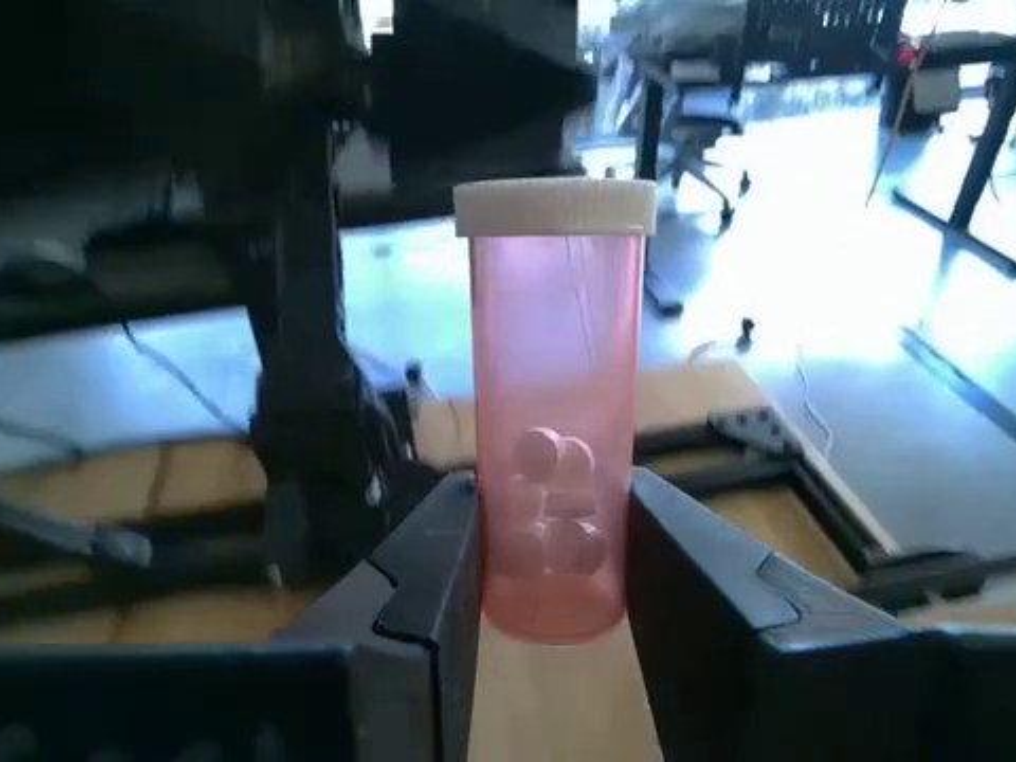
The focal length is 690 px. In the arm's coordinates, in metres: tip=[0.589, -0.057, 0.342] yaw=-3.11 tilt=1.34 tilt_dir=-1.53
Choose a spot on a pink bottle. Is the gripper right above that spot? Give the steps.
Pink bottle: at (553, 498)
Going straight down, the gripper lands at: (554, 496)
Error right in the image ~ -0.001 m
Error up in the image ~ -0.013 m
Image right, in the arm's axes = (cos(yaw), sin(yaw)) = (cos(-3.11), sin(-3.11)) = (-1.000, -0.032)
Image up, in the arm's axes = (-sin(yaw), cos(yaw)) = (0.032, -1.000)
Move = error right * image right + error up * image up = -0.001 * (-1.000, -0.032) + (-0.013) * (0.032, -1.000) = (0.001, 0.013) m
Target = tip + move = (0.589, -0.057) + (0.001, 0.013) = (0.590, -0.044) m
Length of the move = sqrt(0.001**2 + 0.013**2) = 0.013 m
Lined up (within 0.02 m)? 0.013 < 0.02, so yes
